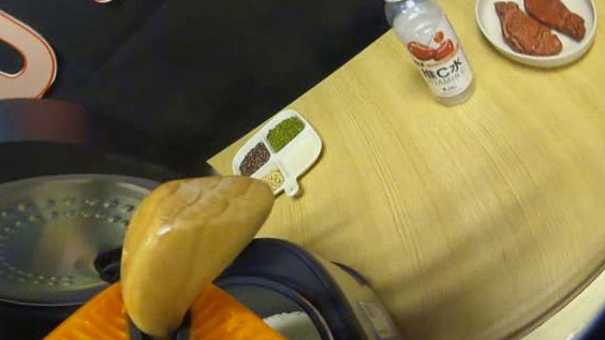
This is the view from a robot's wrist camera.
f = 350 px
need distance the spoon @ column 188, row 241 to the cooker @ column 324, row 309 6.1 inches.
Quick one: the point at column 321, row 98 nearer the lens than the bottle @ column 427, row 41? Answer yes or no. No.
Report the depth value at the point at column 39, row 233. 6.2 inches.
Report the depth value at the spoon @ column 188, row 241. 3.3 inches.
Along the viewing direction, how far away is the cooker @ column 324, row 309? 8.1 inches.
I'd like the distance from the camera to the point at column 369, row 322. 8.3 inches.
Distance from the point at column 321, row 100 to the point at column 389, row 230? 11.7 inches.
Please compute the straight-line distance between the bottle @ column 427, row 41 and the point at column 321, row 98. 11.3 inches.
